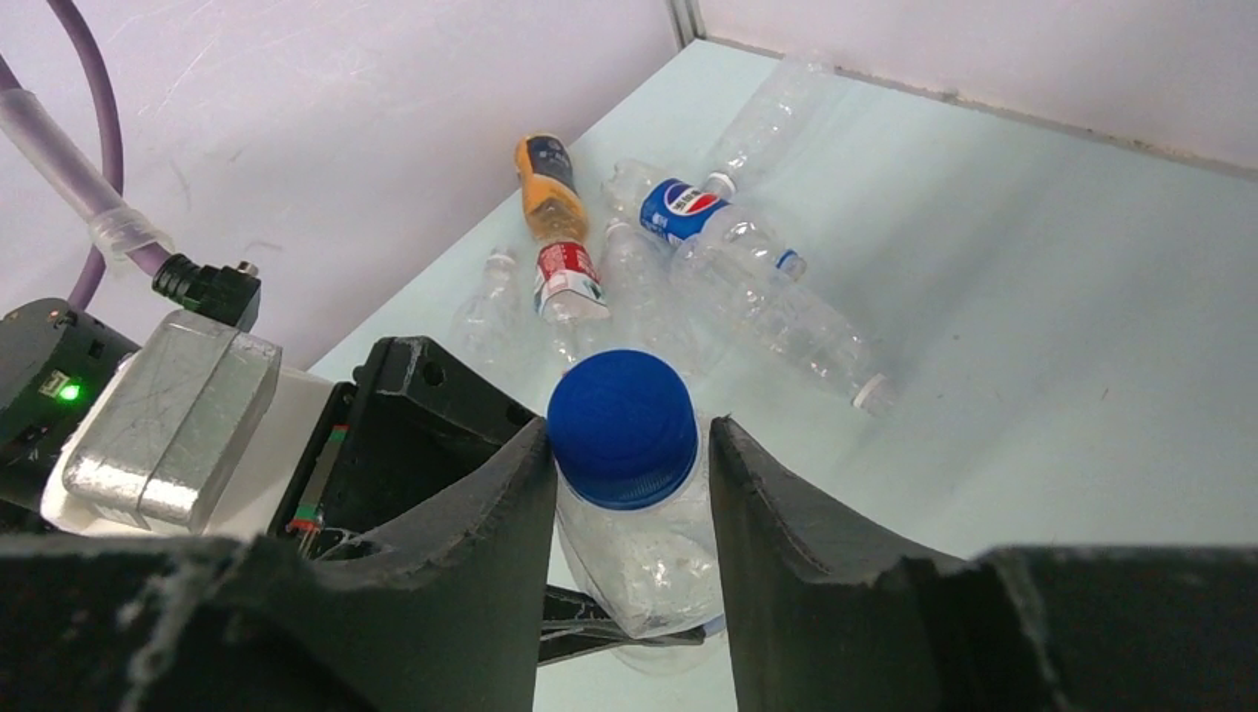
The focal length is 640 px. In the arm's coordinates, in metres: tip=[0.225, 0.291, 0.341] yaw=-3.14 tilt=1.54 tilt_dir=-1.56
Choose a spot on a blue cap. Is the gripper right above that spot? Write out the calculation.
Blue cap: at (622, 426)
Going straight down, the gripper lands at: (631, 433)
Error right in the image ≈ 0.007 m
Error up in the image ≈ -0.014 m
Image right, in the arm's axes = (cos(yaw), sin(yaw)) = (cos(-3.14), sin(-3.14)) = (-1.000, -0.002)
Image up, in the arm's axes = (-sin(yaw), cos(yaw)) = (0.002, -1.000)
Move = error right * image right + error up * image up = 0.007 * (-1.000, -0.002) + (-0.014) * (0.002, -1.000) = (-0.007, 0.014) m
Target = tip + move = (0.225, 0.291) + (-0.007, 0.014) = (0.218, 0.305) m
Distance to move = sqrt((-0.007)^2 + 0.014^2) = 0.016 m
Lined up (within 0.02 m)? 0.016 < 0.02, so yes
